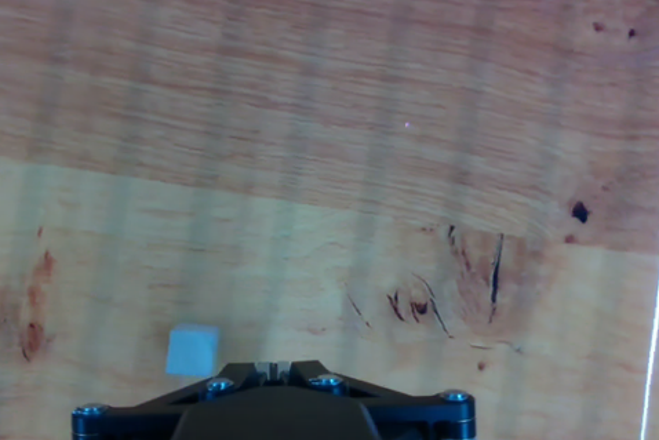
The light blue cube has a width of 0.02 m.
